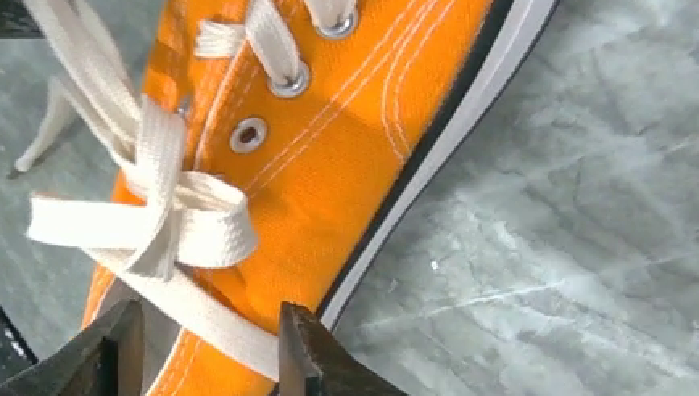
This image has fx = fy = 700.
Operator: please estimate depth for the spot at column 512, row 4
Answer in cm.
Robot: 14.8 cm
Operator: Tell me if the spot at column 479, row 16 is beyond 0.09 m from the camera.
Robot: yes
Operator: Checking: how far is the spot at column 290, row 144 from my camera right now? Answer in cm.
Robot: 16.8 cm
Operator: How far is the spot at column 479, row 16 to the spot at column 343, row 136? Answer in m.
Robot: 0.038 m
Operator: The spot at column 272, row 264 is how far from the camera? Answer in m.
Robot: 0.175 m
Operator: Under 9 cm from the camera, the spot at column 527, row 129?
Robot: no
